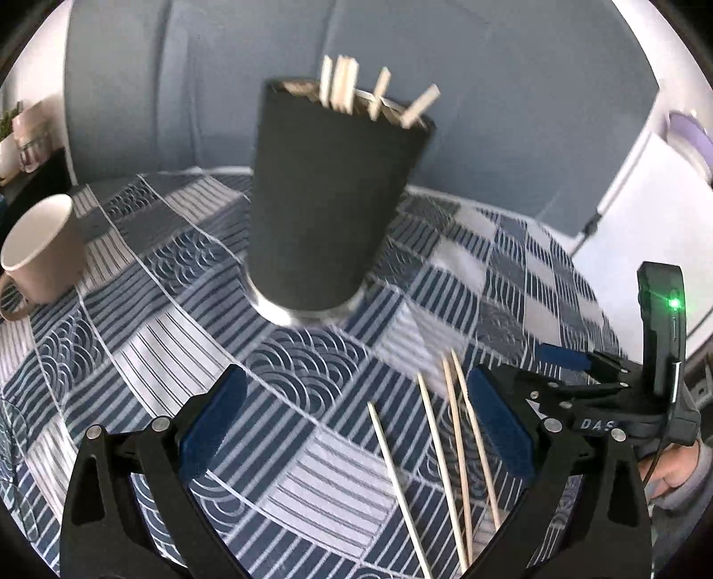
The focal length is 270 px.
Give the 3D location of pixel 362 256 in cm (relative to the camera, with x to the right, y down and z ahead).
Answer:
(0.5, -2.3, 18.5)

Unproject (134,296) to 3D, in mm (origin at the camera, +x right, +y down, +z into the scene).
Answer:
(-189, 5, 180)

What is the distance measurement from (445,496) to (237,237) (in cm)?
29.6

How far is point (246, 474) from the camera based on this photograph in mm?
132

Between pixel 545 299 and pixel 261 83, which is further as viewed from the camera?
pixel 545 299

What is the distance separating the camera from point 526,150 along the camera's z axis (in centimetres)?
37.6

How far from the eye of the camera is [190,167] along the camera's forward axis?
306 millimetres

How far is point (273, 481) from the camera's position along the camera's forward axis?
135 mm

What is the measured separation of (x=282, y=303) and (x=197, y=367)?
0.272 ft

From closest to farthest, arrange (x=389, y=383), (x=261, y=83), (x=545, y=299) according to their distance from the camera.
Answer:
(x=389, y=383) < (x=261, y=83) < (x=545, y=299)

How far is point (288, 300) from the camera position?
20.5 centimetres

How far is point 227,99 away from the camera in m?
0.249

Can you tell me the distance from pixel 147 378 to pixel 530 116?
1.938ft

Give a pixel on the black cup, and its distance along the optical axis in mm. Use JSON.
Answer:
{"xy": [329, 200], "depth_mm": 138}

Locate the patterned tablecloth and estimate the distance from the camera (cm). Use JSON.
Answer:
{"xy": [147, 321], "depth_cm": 17.2}

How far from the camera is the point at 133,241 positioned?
21.2 cm

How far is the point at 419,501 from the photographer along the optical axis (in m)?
0.146

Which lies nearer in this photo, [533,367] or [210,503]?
[210,503]

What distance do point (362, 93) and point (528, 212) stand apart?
51.6 centimetres

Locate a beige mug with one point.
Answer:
[40, 249]
